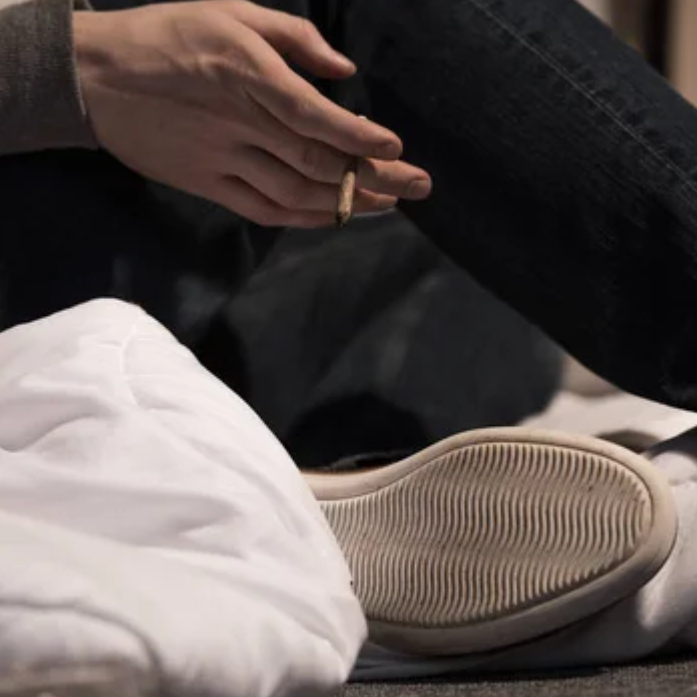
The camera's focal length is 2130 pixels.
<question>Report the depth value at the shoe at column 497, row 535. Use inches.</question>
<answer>39.4 inches</answer>
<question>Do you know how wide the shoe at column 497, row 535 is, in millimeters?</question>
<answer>101 millimeters</answer>
